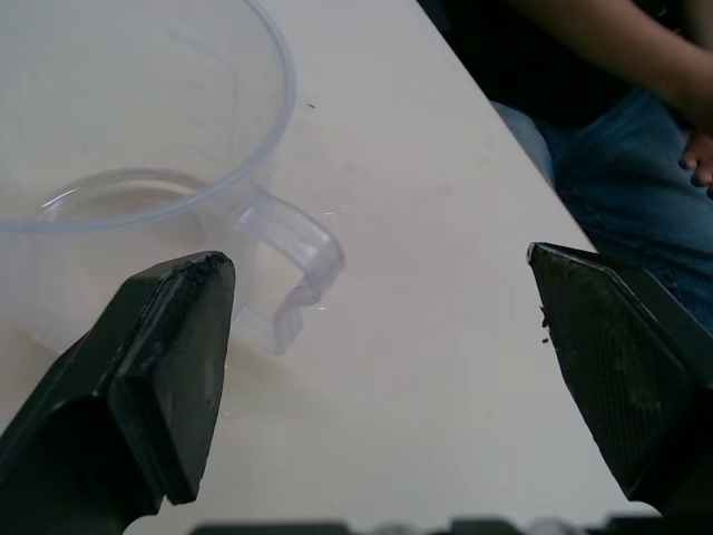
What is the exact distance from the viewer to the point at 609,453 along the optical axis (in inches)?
2.76

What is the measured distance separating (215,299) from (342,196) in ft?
0.45

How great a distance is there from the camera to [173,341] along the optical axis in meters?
0.06

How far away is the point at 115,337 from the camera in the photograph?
0.198 feet

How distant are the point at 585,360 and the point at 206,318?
2.68 inches

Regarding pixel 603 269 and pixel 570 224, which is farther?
pixel 570 224

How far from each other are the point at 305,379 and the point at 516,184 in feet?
0.60

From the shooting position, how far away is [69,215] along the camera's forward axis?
161mm

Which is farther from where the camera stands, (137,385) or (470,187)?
(470,187)

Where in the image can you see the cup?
[144, 212]

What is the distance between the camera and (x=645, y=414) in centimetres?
6.2

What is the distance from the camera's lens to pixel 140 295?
0.07 meters

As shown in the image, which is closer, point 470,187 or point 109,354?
point 109,354

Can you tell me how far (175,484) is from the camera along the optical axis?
6.6 centimetres

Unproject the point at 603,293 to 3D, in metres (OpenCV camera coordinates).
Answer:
(0.041, 0.005, 0.072)

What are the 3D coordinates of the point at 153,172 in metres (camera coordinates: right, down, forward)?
(-0.083, -0.037, 0.177)

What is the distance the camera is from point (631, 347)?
0.213ft
